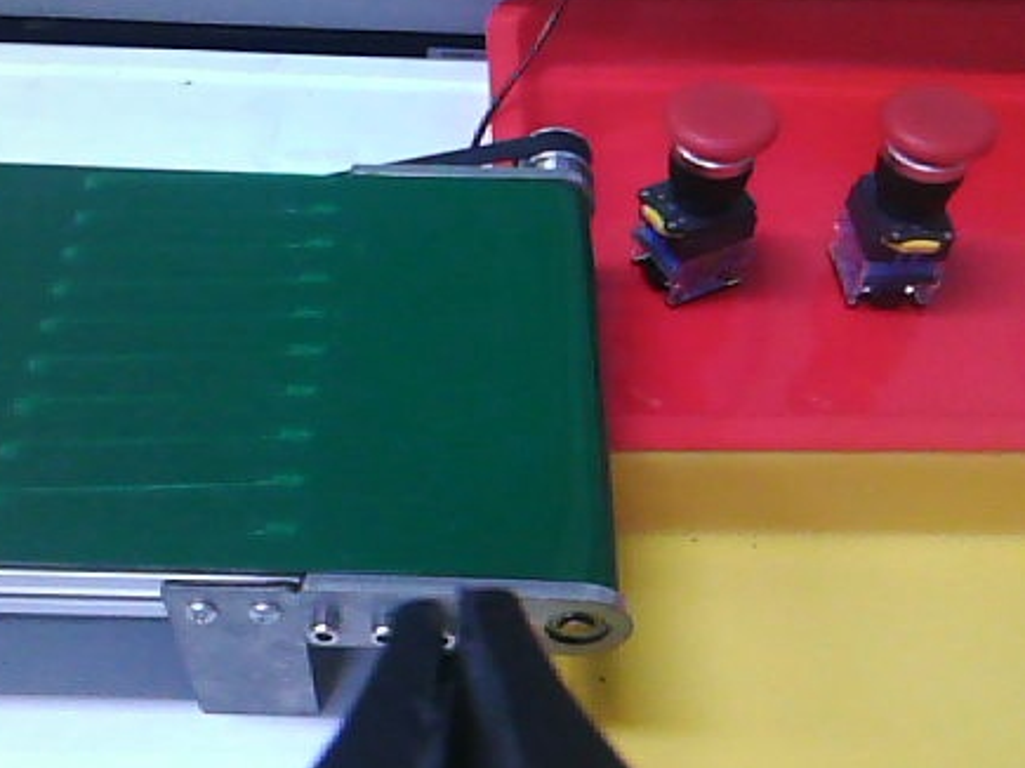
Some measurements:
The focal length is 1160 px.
object width the red button seen at (724, 126) (centimetres): 3.4
viewer distance to the red button seen at (724, 126) (centimetres): 38.0
